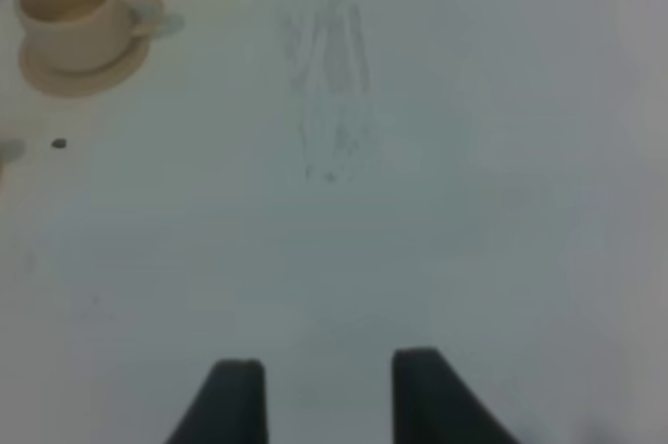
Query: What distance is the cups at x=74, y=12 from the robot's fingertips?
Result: The gap is 37.6 cm.
